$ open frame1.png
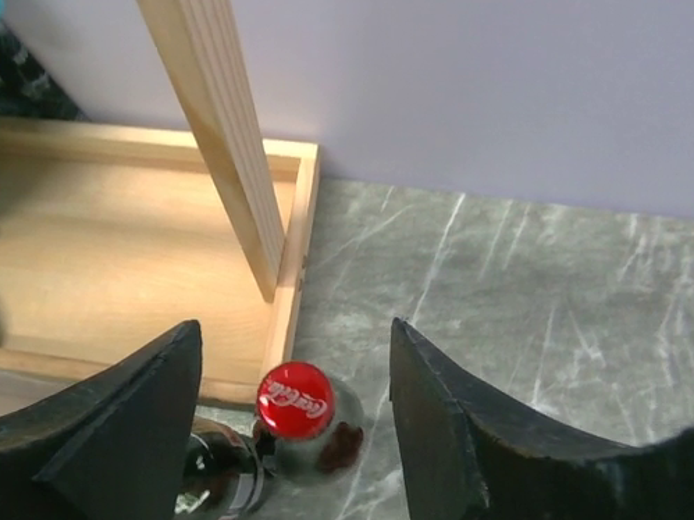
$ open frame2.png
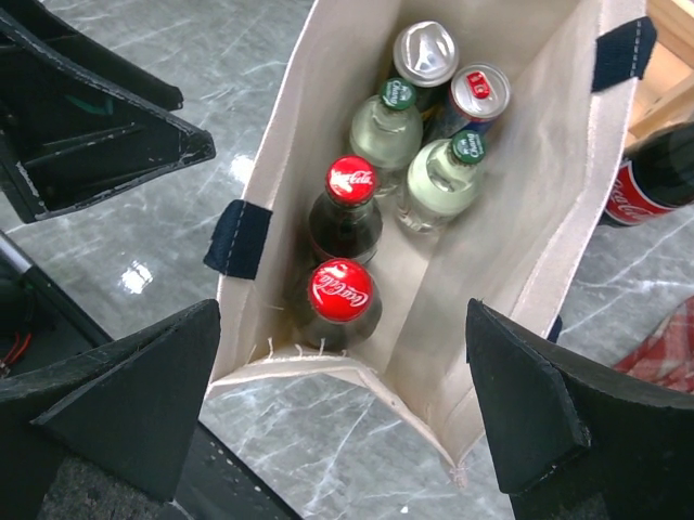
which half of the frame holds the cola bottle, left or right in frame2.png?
right
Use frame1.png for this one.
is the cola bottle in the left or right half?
left
